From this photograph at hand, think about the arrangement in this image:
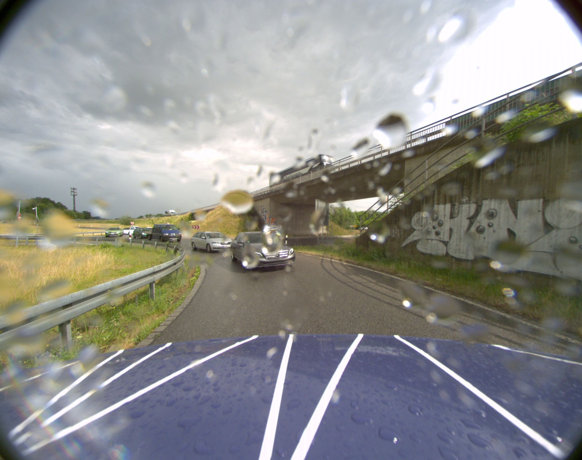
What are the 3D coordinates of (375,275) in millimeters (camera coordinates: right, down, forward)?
(2820, 1439, 6890)

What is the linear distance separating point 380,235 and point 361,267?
2.82m

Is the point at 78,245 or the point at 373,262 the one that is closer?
the point at 373,262

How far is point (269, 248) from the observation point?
7651 millimetres

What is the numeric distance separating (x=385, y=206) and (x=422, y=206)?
7.67 feet

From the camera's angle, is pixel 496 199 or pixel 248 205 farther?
pixel 248 205

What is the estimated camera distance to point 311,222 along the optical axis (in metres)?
35.5

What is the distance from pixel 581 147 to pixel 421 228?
4203 millimetres

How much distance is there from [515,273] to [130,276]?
485 inches

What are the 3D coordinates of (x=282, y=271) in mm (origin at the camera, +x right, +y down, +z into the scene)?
(-363, 1479, 7748)

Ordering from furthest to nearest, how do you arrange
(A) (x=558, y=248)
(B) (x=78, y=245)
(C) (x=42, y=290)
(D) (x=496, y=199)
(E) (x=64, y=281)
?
(B) (x=78, y=245), (E) (x=64, y=281), (C) (x=42, y=290), (D) (x=496, y=199), (A) (x=558, y=248)

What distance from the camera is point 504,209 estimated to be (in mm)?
5405

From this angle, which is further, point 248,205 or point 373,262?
point 248,205

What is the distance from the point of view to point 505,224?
540 cm

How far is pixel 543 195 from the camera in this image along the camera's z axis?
15.4ft

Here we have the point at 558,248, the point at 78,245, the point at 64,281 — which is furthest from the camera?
the point at 78,245

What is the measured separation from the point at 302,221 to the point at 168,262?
25721mm

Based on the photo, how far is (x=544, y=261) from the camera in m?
4.66

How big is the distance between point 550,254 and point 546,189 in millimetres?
1463

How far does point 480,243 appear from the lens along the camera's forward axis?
597 cm

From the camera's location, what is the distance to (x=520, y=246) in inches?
200

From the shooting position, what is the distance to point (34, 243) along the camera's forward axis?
821 inches

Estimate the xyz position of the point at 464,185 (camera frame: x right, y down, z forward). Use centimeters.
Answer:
(545, -147, 649)
